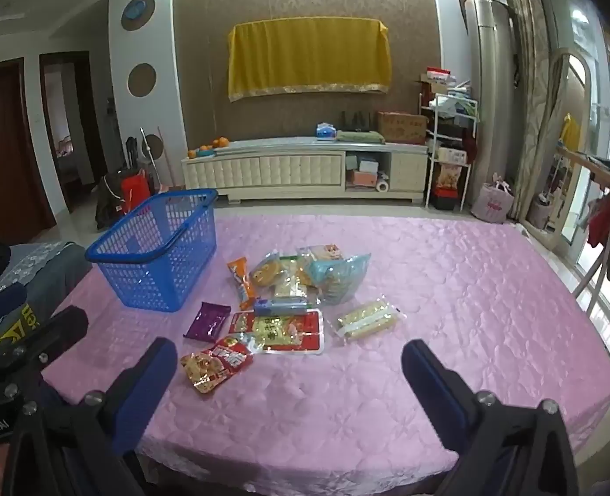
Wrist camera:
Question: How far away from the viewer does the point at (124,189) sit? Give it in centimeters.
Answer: 166.1 cm, roughly.

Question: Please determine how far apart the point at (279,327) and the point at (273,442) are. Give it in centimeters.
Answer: About 15.6 cm, straight-line.

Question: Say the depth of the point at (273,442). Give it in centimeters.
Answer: It's about 21.4 cm away.

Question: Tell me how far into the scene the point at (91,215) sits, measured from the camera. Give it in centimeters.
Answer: I'd say 196.3 cm.

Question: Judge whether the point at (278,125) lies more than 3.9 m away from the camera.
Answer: no

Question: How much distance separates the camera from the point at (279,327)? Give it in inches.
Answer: The depth is 13.5 in.

